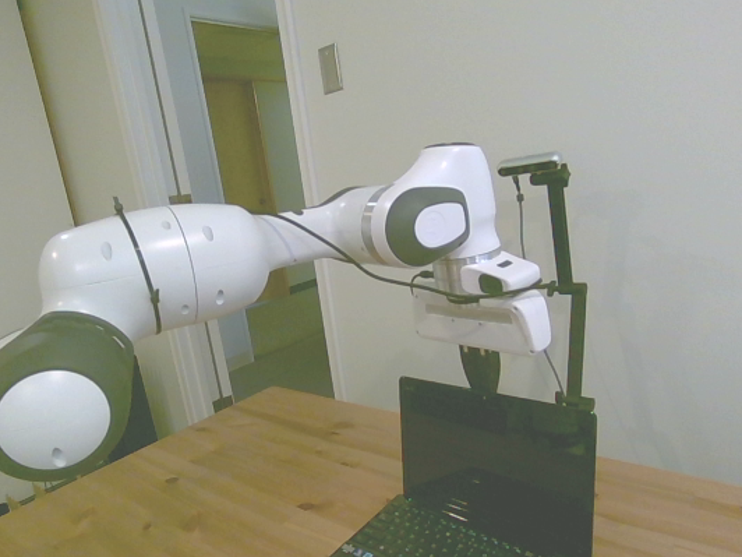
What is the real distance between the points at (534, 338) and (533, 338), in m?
0.002
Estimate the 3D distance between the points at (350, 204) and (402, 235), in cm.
9.5
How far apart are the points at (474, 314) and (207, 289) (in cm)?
35.6
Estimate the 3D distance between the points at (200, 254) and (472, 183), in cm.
32.5
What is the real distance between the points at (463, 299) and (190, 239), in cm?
35.1
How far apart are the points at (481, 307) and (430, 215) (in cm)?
15.5
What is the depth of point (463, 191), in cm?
60.7
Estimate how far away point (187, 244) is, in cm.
45.8
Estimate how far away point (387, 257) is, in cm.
60.7
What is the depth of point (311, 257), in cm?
65.9
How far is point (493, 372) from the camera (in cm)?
71.8
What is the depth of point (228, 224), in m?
0.473
